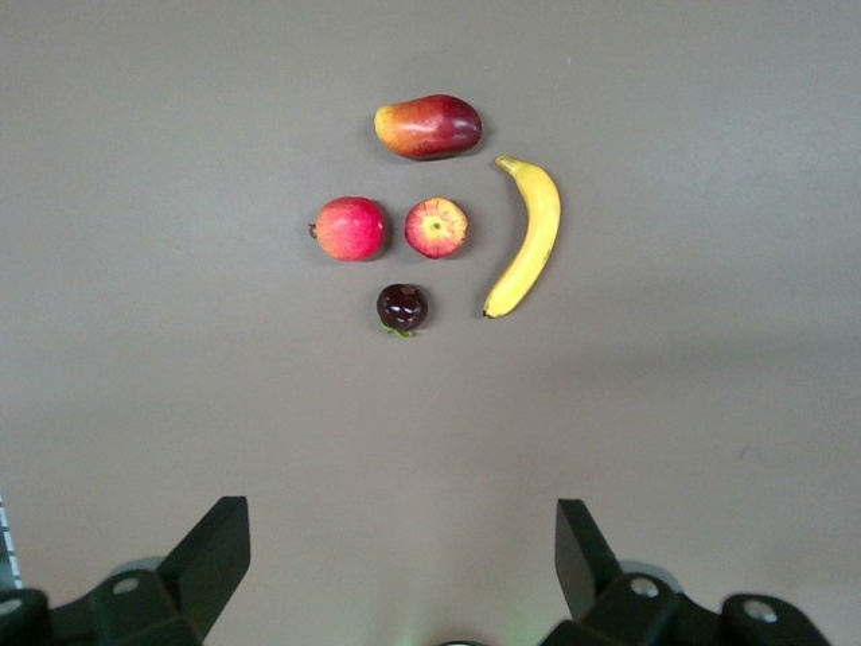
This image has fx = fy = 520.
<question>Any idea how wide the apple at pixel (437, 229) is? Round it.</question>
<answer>7 centimeters</answer>
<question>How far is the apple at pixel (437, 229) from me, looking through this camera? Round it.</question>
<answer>58 centimeters</answer>
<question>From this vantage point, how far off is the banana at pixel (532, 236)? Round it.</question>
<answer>60 centimeters</answer>
